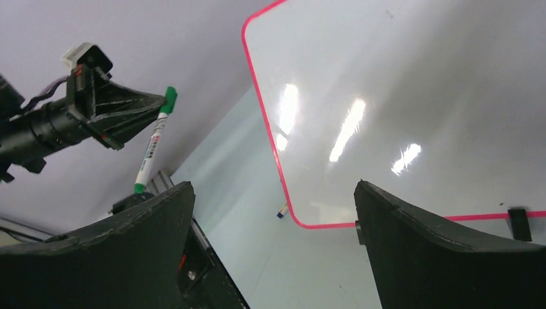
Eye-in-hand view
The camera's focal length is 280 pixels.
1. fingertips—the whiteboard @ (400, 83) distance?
~21.7 cm
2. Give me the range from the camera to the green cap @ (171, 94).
~34.4 cm
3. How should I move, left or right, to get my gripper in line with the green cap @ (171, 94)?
Left
